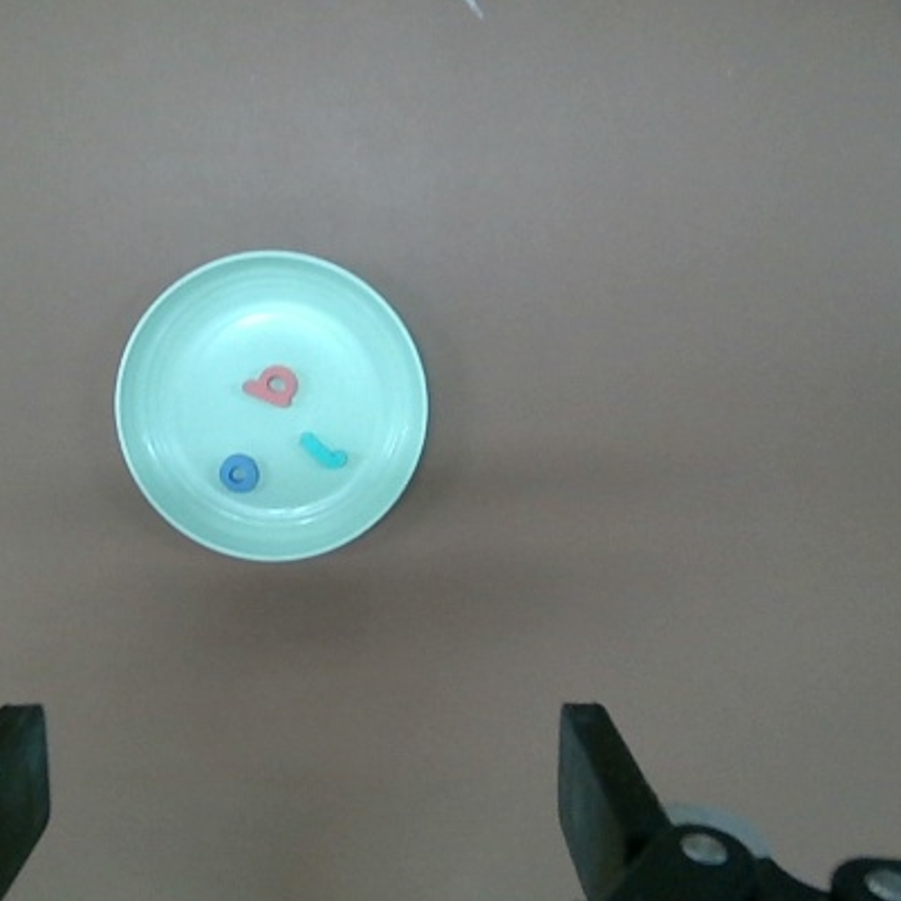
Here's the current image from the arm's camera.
<question>how far left or right do the fingers have to go to be in line with the green plate near <276, 469></question>
<answer>Left: 46 millimeters.</answer>
<question>how far forward along the tool axis is the green plate near <276, 469> relative to the finger tips</question>
<answer>Around 408 millimeters.</answer>
